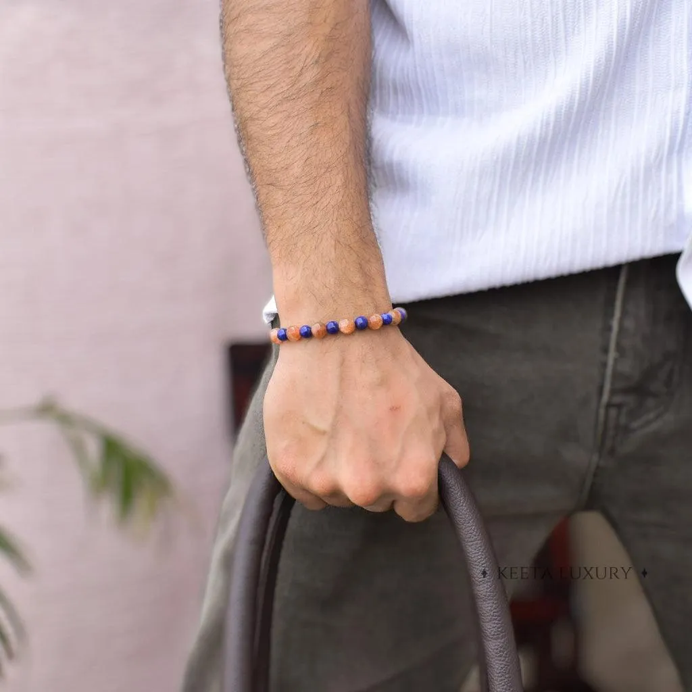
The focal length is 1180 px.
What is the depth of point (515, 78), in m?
0.654
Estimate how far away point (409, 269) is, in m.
0.671
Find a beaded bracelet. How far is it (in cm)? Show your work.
Position in the image: (338, 326)
Opposite edges: (270, 338), (407, 315)
Size in pixels = √((407 - 270)² + (338 - 315)²) = 139 px
Physical size ≈ 7.2 cm
Distance from the camera = focal length × physical size / size in pixels = 1180 × 7.2 / 139 = 61.1 cm
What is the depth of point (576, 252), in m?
0.668
